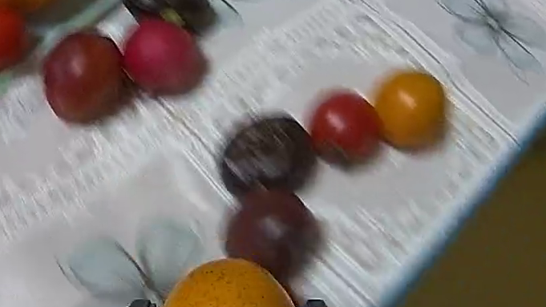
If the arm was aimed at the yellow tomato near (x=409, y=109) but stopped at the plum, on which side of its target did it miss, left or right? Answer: left
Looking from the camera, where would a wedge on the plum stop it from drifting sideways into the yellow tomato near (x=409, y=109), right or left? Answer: right
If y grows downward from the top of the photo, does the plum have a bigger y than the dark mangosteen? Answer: yes
